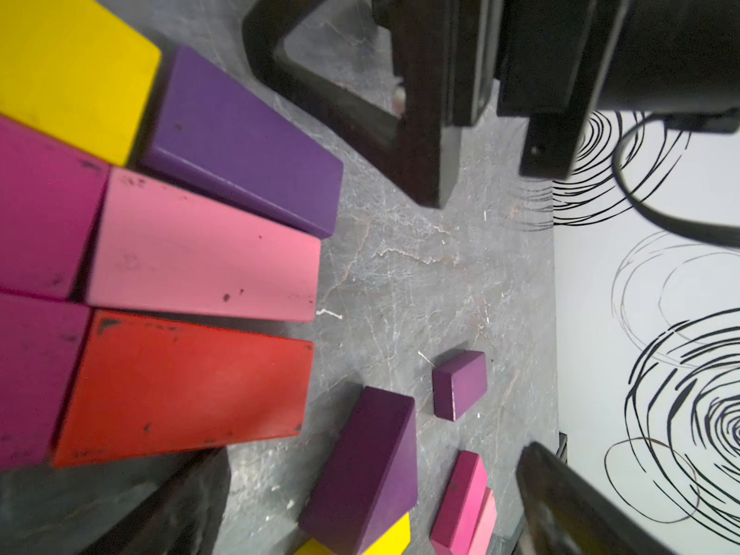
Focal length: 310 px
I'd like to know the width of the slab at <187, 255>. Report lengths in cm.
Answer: 3 cm.
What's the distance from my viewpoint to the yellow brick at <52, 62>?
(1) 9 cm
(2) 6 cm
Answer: 2
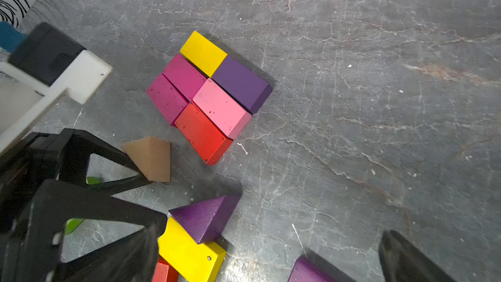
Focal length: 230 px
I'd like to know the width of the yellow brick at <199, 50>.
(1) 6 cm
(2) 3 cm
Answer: 2
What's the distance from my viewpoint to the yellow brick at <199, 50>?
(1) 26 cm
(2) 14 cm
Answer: 1
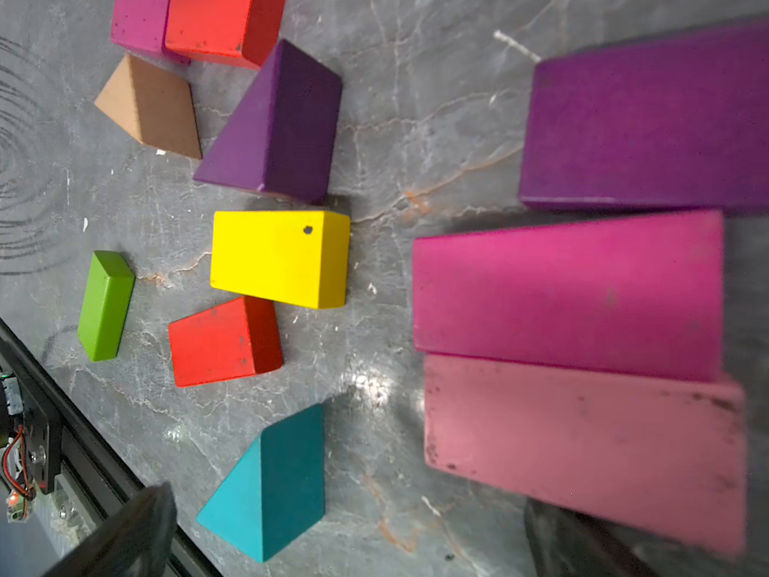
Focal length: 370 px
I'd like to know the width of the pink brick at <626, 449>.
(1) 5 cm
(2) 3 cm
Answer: 2
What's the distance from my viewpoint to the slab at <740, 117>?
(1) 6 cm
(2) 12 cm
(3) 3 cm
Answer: 1
